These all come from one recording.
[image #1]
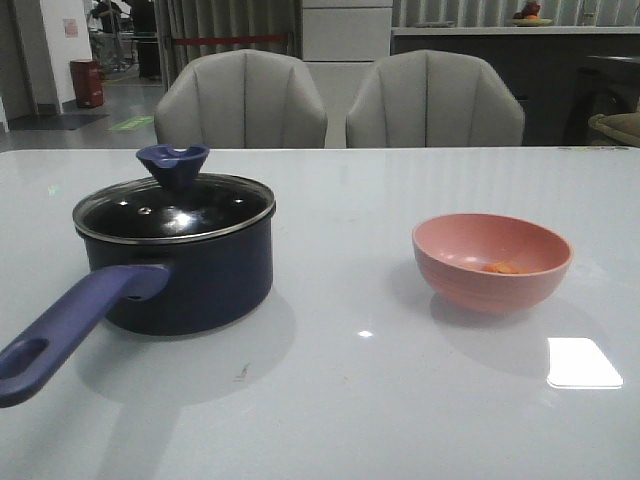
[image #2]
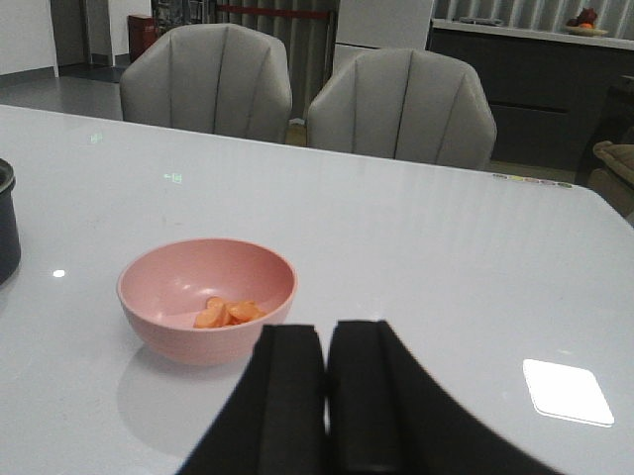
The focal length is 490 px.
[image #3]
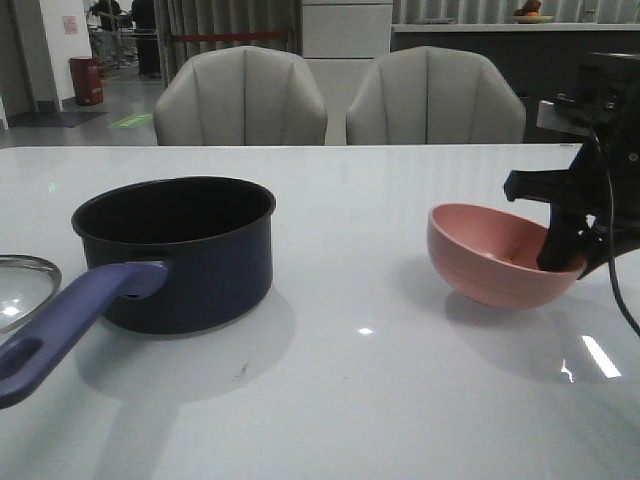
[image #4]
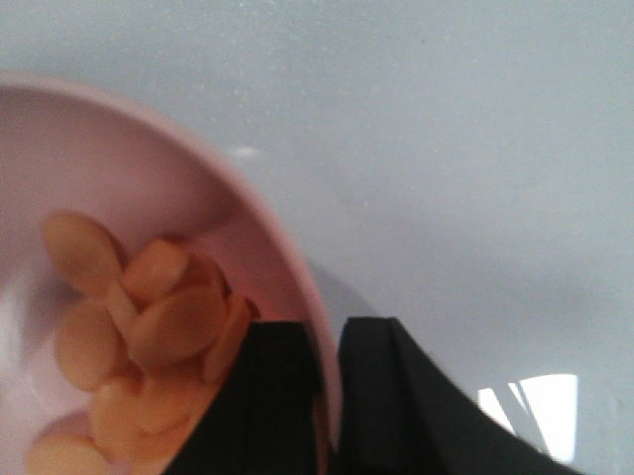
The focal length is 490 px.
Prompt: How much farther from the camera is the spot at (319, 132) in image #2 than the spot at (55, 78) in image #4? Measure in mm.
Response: 1084

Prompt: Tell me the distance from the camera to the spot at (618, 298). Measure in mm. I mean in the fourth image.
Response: 137

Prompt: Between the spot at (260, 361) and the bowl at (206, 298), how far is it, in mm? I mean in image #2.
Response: 343

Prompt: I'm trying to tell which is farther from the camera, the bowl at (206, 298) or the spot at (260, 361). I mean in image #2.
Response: bowl at (206, 298)

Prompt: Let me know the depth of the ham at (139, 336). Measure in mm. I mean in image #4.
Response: 131

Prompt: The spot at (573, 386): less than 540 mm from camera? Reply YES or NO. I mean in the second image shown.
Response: YES

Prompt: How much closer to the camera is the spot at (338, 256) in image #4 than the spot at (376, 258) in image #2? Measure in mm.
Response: 408

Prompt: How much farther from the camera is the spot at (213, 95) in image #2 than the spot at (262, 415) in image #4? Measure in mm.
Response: 1330

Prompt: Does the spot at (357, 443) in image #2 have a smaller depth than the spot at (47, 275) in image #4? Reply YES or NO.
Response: YES

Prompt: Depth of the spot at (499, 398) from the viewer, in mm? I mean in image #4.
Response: 143

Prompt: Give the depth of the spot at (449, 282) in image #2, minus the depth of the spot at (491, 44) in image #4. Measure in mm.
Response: 385

